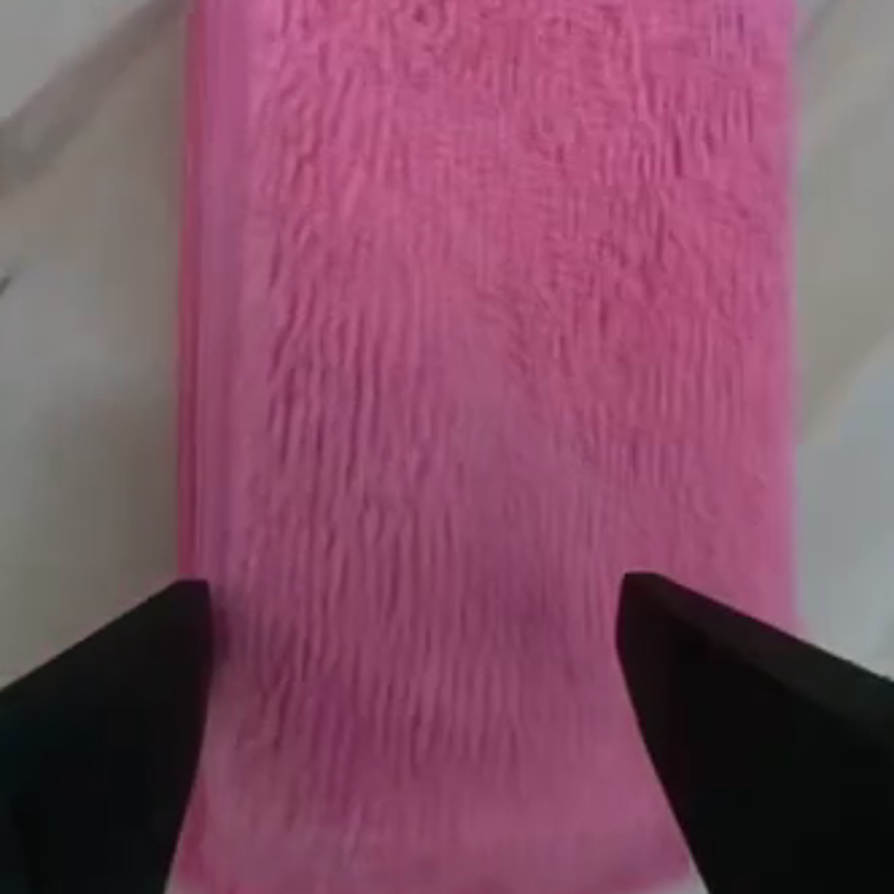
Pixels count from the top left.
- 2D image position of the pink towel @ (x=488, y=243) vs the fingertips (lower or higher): Higher
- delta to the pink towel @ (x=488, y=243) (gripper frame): Right: 0.5 inches; up: 1.6 inches; forward: 1.6 inches
